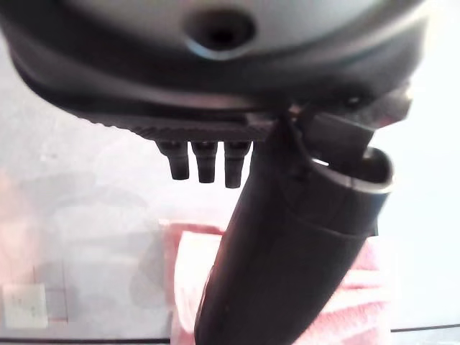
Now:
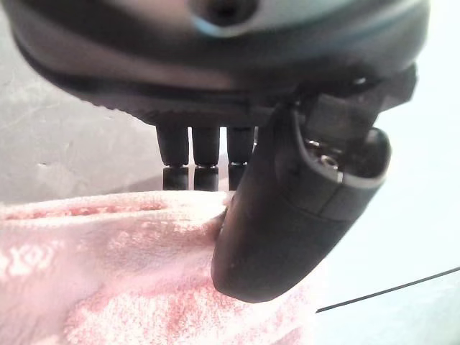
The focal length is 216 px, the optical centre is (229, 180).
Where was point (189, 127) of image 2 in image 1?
on the gripper
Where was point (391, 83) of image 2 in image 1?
on the gripper
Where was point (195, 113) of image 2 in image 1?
on the gripper
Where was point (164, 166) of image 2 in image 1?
moved
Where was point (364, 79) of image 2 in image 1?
on the gripper
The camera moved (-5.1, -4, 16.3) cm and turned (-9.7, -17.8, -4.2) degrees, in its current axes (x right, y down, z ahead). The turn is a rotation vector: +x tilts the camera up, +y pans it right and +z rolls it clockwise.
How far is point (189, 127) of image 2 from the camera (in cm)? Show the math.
In image 1: it moves with the camera, so can't triangulate
Estimated depth ~ 5.8 cm
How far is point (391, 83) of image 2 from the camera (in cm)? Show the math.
In image 1: it moves with the camera, so can't triangulate
Estimated depth ~ 5.7 cm
